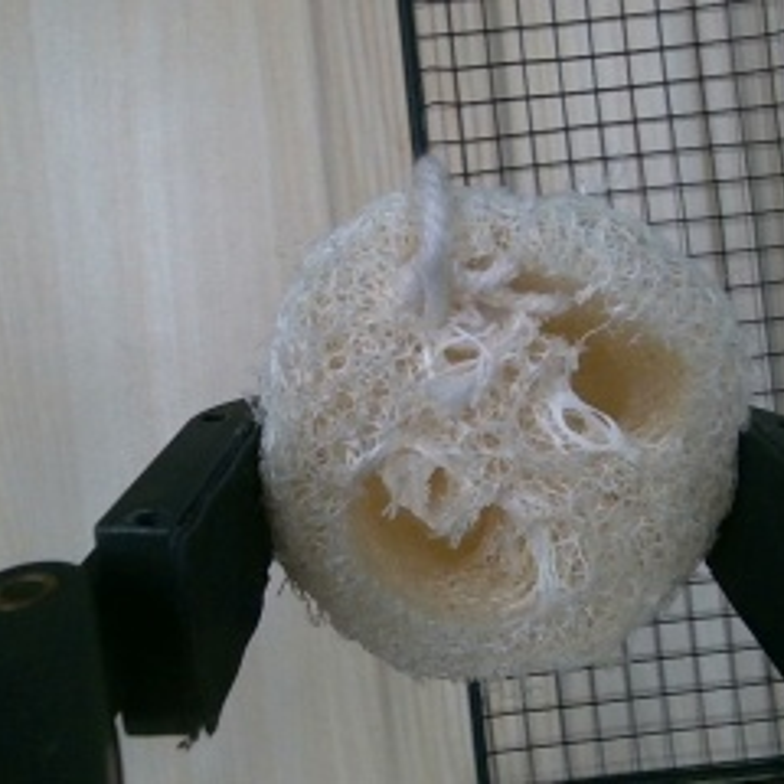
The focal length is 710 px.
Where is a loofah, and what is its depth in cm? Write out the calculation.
Pixel: (504, 400)
Edge pixels: (444, 673), (552, 199)
Size in the image = √((552 − 444)² + (673 − 199)²) = 486 px
Actual size ≈ 5.7 cm
Depth = focal length × actual size / size in the image = 710 × 5.7 / 486 = 8.3 cm
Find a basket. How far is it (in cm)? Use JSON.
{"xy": [769, 122], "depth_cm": 25.9}
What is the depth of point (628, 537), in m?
0.082
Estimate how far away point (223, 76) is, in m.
0.260
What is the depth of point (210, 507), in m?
0.073
